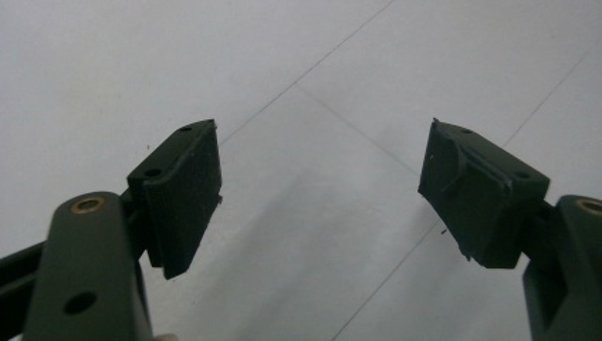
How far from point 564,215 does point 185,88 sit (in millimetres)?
164

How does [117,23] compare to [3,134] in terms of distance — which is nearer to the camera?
[3,134]

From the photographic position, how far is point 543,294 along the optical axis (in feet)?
0.222

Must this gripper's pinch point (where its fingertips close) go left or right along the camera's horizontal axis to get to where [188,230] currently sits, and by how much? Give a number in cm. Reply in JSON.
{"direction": "left", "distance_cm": 3.5}

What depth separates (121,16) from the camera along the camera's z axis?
201 millimetres

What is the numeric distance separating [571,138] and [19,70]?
0.298 meters

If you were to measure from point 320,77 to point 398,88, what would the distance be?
39 mm

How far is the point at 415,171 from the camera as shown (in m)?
0.127

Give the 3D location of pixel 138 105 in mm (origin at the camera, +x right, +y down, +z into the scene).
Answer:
(-88, -35, 165)

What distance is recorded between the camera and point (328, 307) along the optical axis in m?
0.110

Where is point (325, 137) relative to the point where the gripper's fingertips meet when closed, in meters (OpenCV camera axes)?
(0.006, -0.011, 0.033)

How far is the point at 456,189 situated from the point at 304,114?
0.080 meters

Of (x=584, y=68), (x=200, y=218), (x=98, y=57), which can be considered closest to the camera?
(x=200, y=218)

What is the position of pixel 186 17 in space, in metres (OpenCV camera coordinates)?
(-0.071, -0.095, 0.190)

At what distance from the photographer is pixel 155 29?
190 millimetres

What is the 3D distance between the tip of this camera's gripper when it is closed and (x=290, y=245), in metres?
0.038

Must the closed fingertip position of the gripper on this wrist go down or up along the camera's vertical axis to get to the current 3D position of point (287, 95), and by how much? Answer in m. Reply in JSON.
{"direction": "up", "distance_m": 0.033}

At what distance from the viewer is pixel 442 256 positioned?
11.2cm

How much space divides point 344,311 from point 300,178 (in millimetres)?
55

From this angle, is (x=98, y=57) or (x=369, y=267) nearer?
(x=369, y=267)

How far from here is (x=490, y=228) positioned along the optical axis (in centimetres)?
7.7

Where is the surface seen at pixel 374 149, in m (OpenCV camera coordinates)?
(0.032, -0.009, 0.134)

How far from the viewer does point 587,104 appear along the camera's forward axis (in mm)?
129

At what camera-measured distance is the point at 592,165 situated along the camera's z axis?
11.8 cm

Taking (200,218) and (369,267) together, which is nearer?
(200,218)

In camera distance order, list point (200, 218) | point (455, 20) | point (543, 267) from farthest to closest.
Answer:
point (455, 20) → point (200, 218) → point (543, 267)

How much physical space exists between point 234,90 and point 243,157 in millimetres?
40
